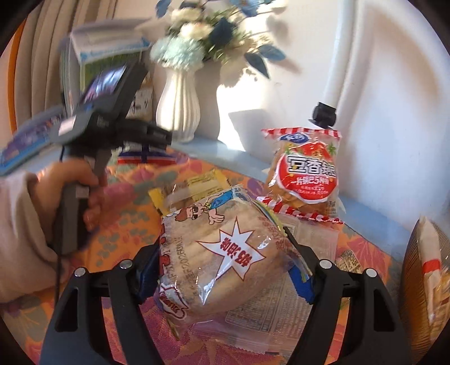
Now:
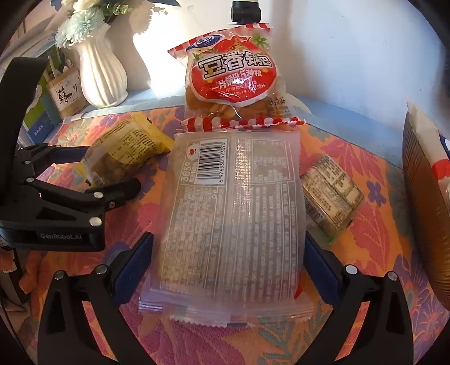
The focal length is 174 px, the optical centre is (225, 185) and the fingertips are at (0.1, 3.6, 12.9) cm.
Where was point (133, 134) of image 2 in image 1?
[217, 191]
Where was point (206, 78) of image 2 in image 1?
[289, 171]
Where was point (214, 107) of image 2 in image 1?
[287, 195]
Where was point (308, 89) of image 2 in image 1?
[348, 189]
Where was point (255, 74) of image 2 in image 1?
[325, 182]
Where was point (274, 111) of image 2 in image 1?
[326, 211]
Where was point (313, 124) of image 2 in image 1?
[347, 224]
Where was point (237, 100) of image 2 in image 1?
[306, 198]
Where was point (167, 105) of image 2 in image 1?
[240, 171]
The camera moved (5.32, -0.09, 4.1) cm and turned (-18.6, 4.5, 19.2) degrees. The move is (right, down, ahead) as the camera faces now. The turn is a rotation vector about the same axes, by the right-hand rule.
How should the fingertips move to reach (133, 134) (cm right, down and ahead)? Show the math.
Match in image 1: (217, 191)
Lens distortion: too large to triangulate
Estimated depth ≈ 13.7 cm
Right of the camera ≈ -8.3 cm
Down from the camera ≈ -4.6 cm
From the fingertips = (right, down, depth) - fingertips = (-8.3, -4.6, 13.7) - (0.1, 3.6, 12.9) = (-8.4, -8.2, 0.8) cm
Between the fingers? no
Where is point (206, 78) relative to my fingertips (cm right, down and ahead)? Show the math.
Match in image 1: (289, 171)
Lens distortion: too large to triangulate
Estimated depth ≈ 12.2 cm
Right of the camera ≈ -1.5 cm
Down from the camera ≈ -8.8 cm
From the fingertips = (right, down, depth) - fingertips = (-1.5, -8.8, 12.2) - (0.1, 3.6, 12.9) = (-1.6, -12.4, -0.7) cm
Between the fingers? no
